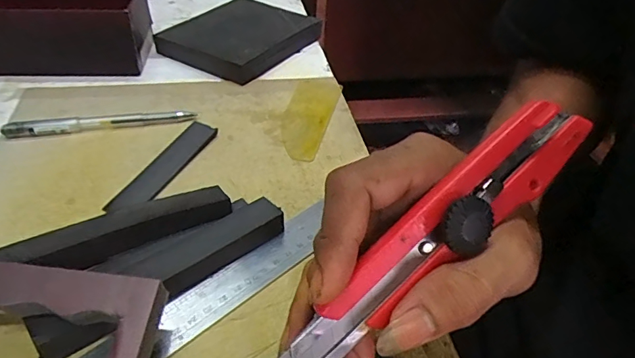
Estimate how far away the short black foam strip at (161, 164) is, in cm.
34.5
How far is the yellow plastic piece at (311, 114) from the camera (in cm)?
41.3
